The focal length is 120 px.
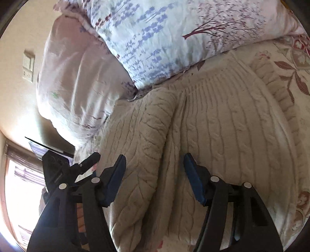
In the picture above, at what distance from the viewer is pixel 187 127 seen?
14.0cm

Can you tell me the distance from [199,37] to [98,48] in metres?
0.218

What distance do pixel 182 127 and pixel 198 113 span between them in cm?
2.7

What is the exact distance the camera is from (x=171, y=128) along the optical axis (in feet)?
0.461

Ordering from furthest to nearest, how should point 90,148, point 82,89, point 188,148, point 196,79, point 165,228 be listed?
point 90,148, point 82,89, point 196,79, point 188,148, point 165,228

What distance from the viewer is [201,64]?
0.590ft

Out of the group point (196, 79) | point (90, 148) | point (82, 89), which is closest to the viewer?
point (196, 79)

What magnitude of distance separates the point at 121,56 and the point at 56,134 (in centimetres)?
95.2

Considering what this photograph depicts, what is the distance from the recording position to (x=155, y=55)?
172 millimetres

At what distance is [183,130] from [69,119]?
36.2 centimetres

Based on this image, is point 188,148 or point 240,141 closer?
point 240,141

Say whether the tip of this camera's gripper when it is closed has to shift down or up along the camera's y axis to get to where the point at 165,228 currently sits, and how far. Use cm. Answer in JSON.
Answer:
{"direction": "down", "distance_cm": 5.7}

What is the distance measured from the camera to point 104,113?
326mm

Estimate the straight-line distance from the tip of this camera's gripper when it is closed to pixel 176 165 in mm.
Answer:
26

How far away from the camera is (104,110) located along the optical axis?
315mm

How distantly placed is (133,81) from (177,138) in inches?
7.18

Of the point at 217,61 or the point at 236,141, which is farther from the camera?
the point at 217,61

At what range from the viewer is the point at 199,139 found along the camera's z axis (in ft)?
0.399

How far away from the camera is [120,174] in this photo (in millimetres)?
99

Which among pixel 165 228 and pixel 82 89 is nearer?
pixel 165 228

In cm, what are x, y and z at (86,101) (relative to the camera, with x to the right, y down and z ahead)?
(-18.8, -6.7, 28.4)

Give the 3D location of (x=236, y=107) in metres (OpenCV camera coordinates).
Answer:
(0.087, -0.020, 0.104)

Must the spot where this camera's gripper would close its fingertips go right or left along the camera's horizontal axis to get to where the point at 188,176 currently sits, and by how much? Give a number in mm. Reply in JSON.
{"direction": "right", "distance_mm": 30}

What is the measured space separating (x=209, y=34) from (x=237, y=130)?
0.134m

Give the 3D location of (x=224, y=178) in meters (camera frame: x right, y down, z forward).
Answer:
(0.062, 0.046, 0.085)

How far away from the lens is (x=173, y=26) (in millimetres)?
124

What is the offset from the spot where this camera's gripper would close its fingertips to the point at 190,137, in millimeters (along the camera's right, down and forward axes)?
(39, -24, 2)
